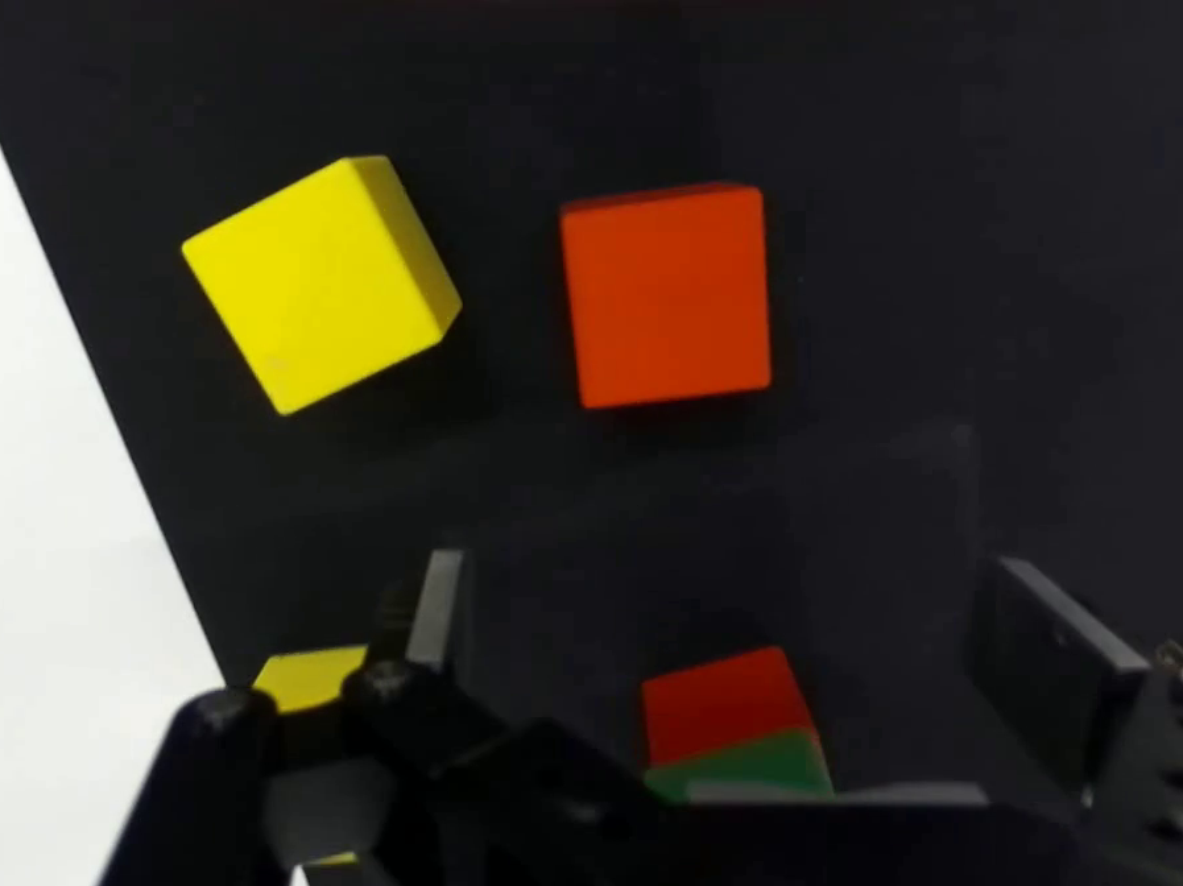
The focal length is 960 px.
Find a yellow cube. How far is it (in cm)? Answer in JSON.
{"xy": [321, 274], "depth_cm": 24.3}
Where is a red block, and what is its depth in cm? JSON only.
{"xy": [719, 703], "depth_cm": 30.9}
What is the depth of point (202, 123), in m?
0.281
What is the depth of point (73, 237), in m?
0.294
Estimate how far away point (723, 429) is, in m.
0.308
